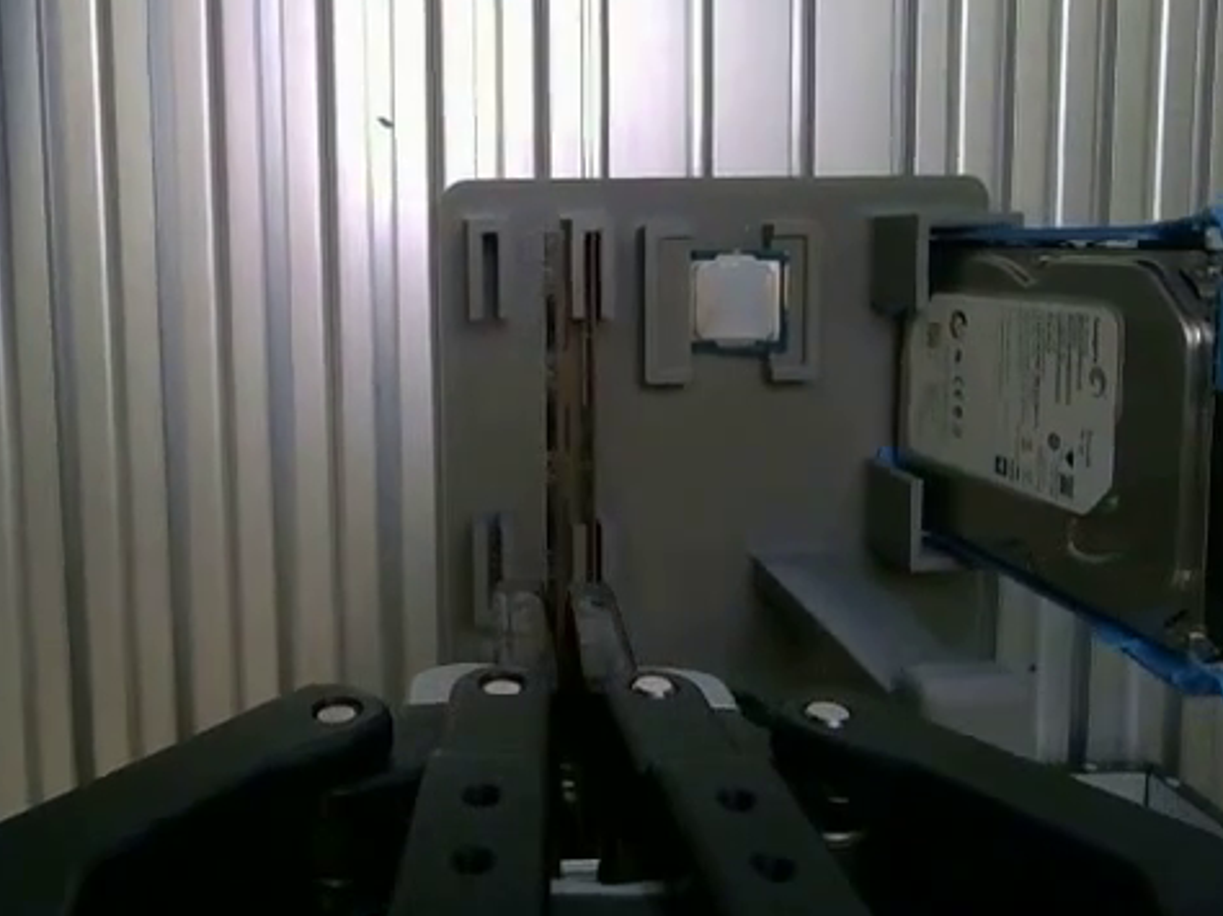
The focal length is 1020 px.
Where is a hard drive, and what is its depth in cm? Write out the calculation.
Position in the image: (1077, 439)
Endpoints: (1079, 607), (1095, 243)
Size in the image = sqrt((1095 - 1079)^2 + (607 - 243)^2) = 364 px
Physical size ≈ 10.2 cm
Depth = focal length * physical size / size in the image = 1020 * 10.2 / 364 = 28.6 cm
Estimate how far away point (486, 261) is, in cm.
36.9
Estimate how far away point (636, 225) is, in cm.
37.6
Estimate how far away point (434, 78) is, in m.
0.377
